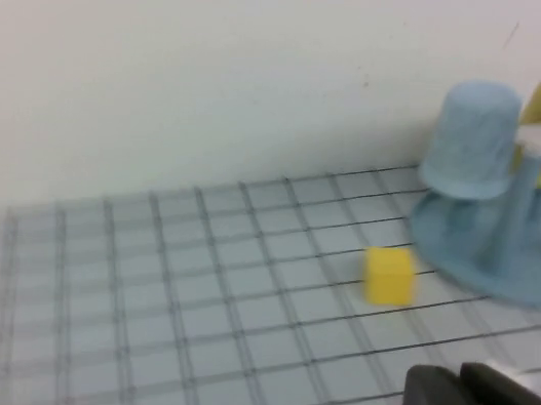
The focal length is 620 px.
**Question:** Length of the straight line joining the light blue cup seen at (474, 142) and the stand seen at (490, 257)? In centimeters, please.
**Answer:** 12.5 centimeters

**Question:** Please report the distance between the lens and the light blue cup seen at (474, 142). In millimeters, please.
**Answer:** 558 millimeters

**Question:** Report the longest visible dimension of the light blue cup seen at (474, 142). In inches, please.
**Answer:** 4.3 inches

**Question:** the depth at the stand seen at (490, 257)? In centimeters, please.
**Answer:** 61.6 centimeters

